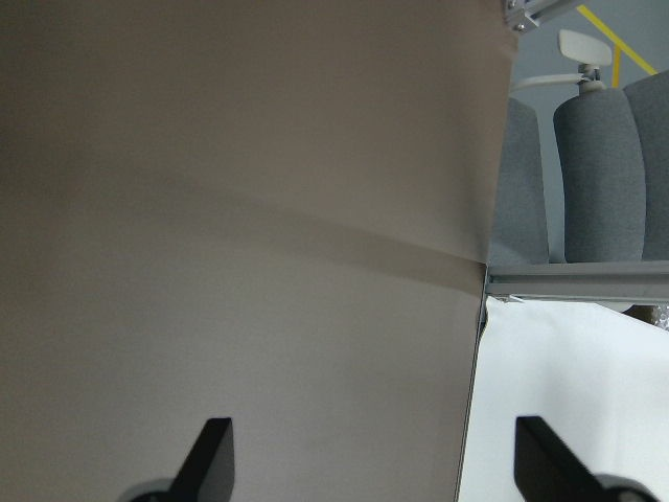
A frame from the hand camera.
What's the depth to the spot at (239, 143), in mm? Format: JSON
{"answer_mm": 400}

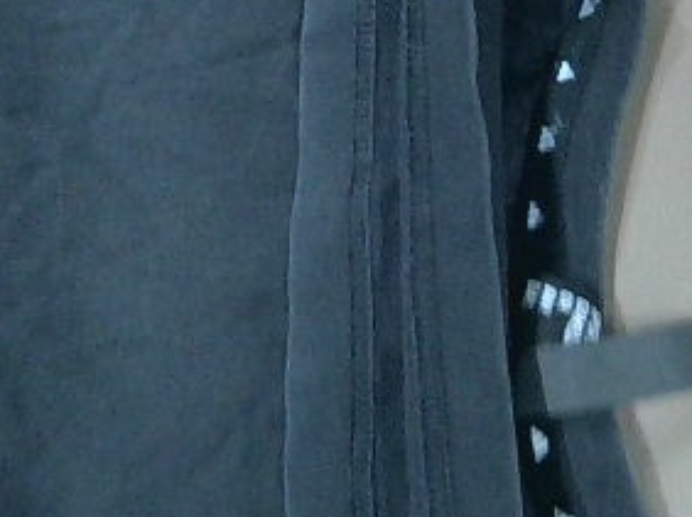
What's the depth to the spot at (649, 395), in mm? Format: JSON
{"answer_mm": 266}

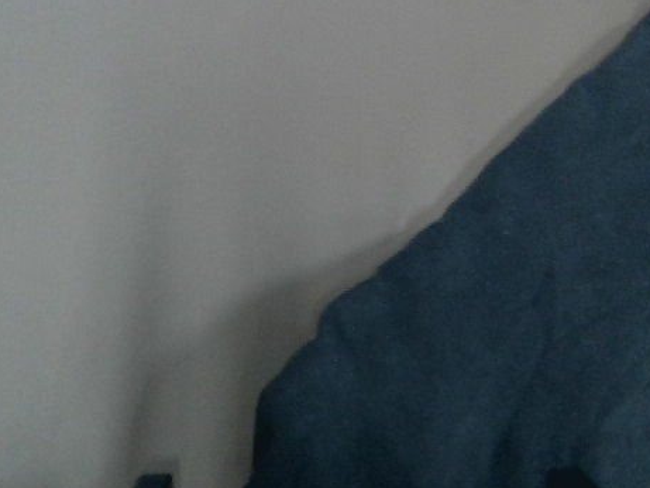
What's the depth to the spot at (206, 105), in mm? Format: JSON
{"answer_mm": 187}

